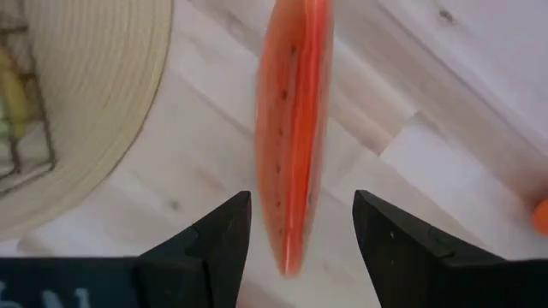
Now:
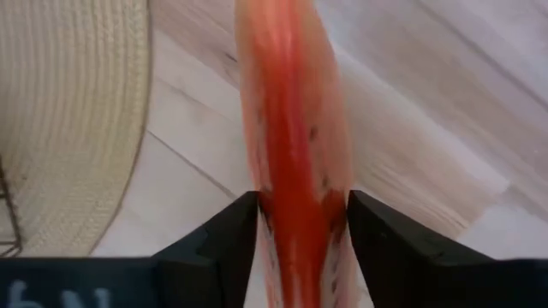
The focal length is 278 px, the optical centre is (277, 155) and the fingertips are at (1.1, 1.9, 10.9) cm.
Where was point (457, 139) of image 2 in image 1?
[382, 78]
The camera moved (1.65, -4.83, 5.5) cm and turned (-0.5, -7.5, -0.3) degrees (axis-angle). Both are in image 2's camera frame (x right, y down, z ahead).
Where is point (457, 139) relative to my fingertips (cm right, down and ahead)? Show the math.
Same point in image 1: (382, 78)
Lens distortion: small
Without the rotation = (382, 78) rotated by (0.5, 7.5, 0.3) degrees = (427, 71)
Parallax in y = 71 - 139 = -68 px
Pixels from centre = 71 - 155 = -84 px
Depth = (focal length * move down - pixels from centre * move ahead) / parallax = (278 * (-4.83) - (-84) * 5.5) / (-68) = (-1342.74 - (-462)) / (-68) = -880.74 / (-68) = 13.0 cm
Right of the camera ~ 8.6 cm
Down from the camera ~ -0.7 cm
Offset = (right, down, depth) - fingertips = (8.6, -0.7, 13.0) - (1.1, 1.9, 10.9) = (7.5, -2.6, 2.1) cm
Between the fingers? no
